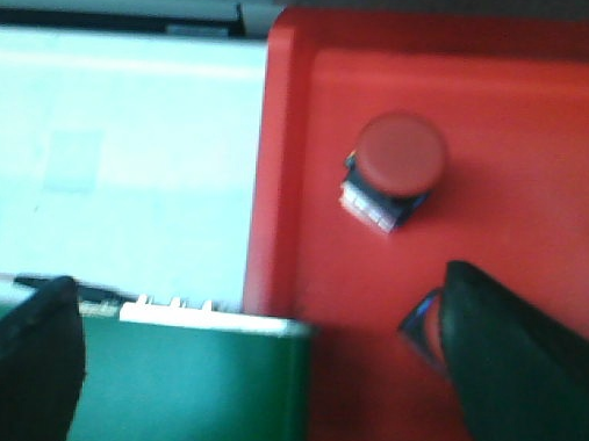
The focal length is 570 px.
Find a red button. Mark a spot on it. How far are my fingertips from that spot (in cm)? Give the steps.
Where the fingertips would meet: at (269, 314), depth: about 11.7 cm
Red button: at (402, 150), depth: about 24.1 cm
Ahead = object depth - fingertip depth = 24.1 - 11.7 = 12.4 cm
Right of the fingertips: about 5.9 cm
Down from the fingertips: about -3.5 cm
Distance = sqrt(ahead^2 + right^2 + down^2) = sqrt(12.4^2 + 5.9^2 + (-3.5)^2) = 14.2 cm
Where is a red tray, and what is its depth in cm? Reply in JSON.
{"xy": [526, 98], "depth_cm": 32.1}
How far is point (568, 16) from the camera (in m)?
0.263
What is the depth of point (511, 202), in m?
0.304
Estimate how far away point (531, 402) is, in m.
0.081
